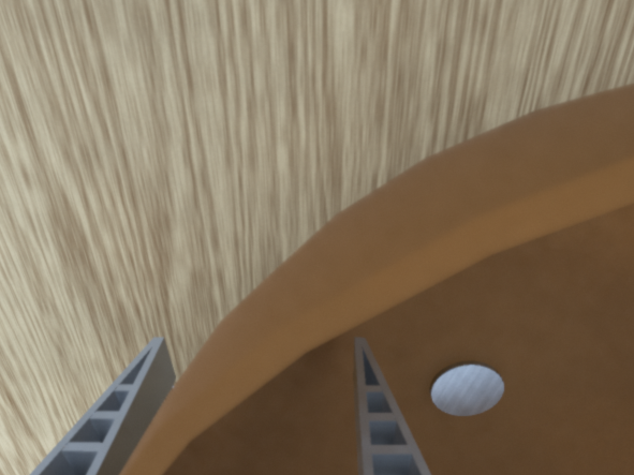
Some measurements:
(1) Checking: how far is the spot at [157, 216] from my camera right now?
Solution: I'd estimate 11.3 cm.
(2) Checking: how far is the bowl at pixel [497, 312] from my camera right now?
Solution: I'd estimate 11.9 cm.
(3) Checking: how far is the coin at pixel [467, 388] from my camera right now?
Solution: I'd estimate 13.0 cm.
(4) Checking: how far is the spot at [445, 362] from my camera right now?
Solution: I'd estimate 12.8 cm.
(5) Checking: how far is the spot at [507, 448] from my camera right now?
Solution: I'd estimate 14.3 cm.
